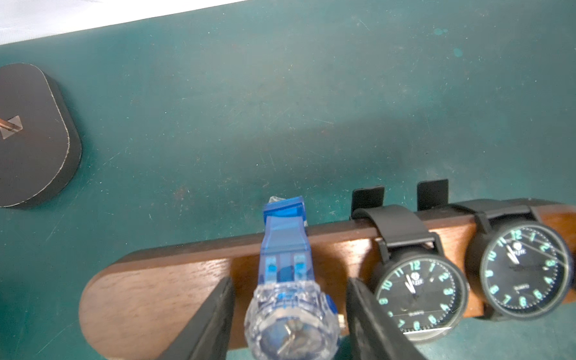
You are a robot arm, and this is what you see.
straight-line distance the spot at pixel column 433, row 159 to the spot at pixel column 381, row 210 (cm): 21
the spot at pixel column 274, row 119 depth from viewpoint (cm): 29
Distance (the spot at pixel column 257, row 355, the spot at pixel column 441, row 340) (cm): 23
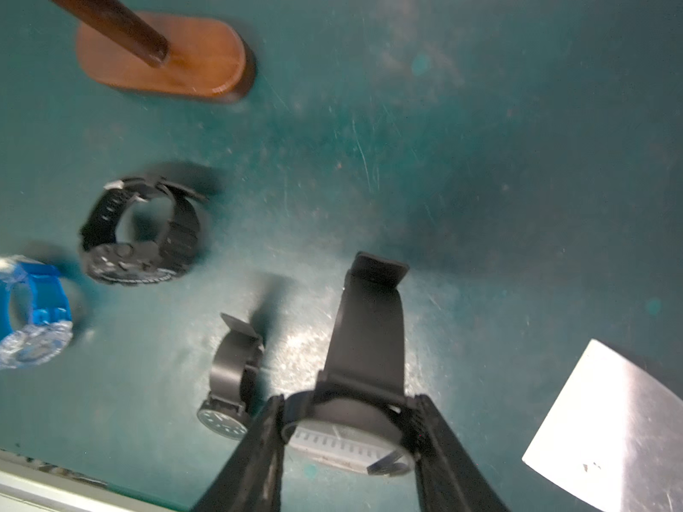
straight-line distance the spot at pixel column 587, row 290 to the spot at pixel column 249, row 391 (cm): 24
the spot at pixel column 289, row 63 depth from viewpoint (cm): 21
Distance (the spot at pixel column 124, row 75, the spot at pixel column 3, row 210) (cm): 16
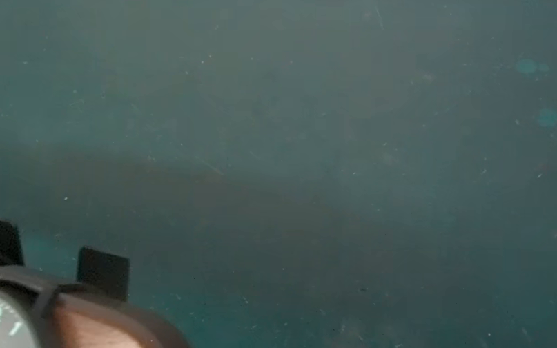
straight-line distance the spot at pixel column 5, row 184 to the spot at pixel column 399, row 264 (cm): 29
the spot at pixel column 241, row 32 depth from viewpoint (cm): 41
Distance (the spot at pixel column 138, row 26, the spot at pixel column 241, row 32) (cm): 10
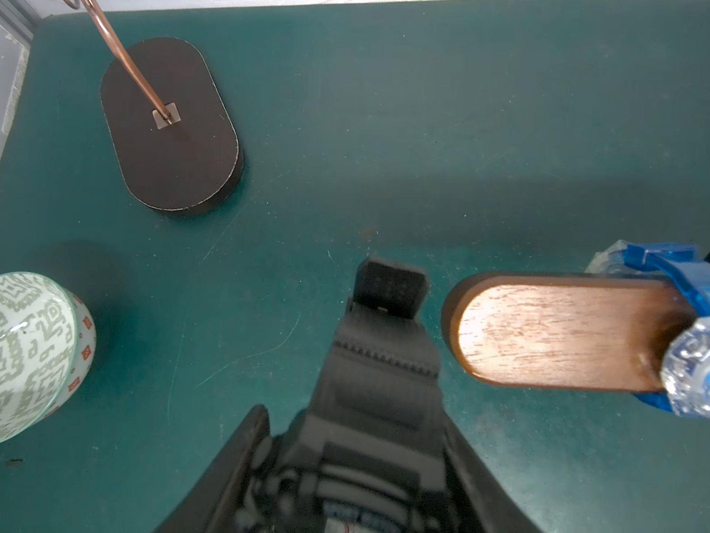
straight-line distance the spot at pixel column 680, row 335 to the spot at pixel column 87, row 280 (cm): 43
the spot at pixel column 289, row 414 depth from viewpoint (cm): 26
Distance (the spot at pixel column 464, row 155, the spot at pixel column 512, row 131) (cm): 6
